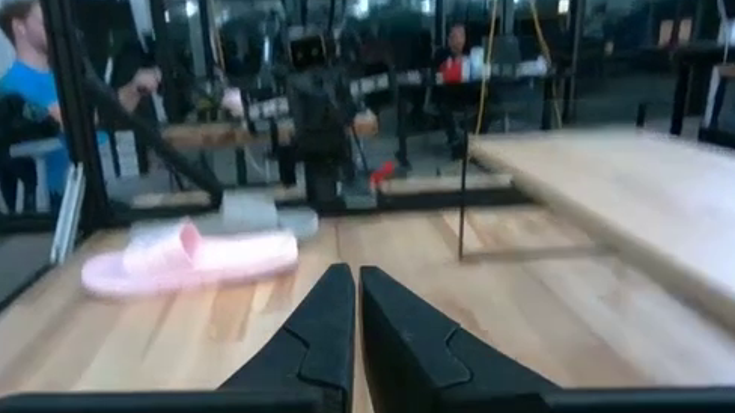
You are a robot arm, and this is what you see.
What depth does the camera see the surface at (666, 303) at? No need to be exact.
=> 51 cm
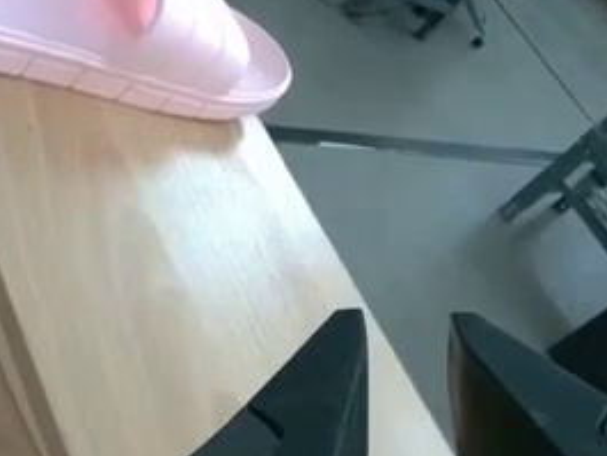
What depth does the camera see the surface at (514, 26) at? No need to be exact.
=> 490 cm
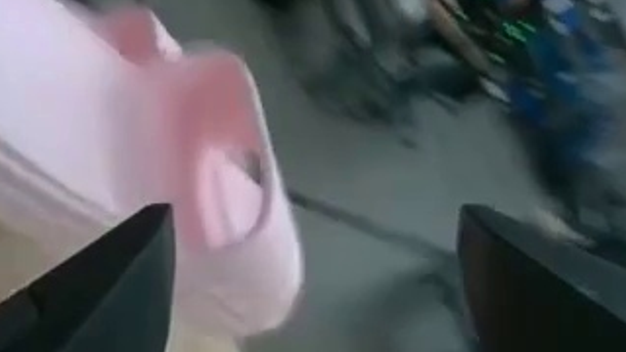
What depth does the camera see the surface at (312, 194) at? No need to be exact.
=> 296 cm
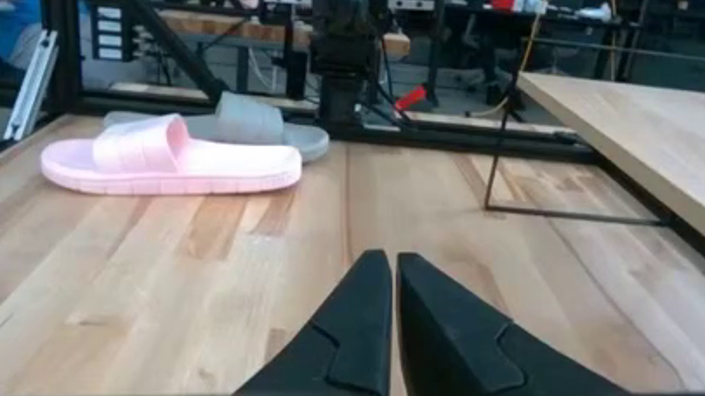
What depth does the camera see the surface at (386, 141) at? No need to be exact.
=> 76 cm
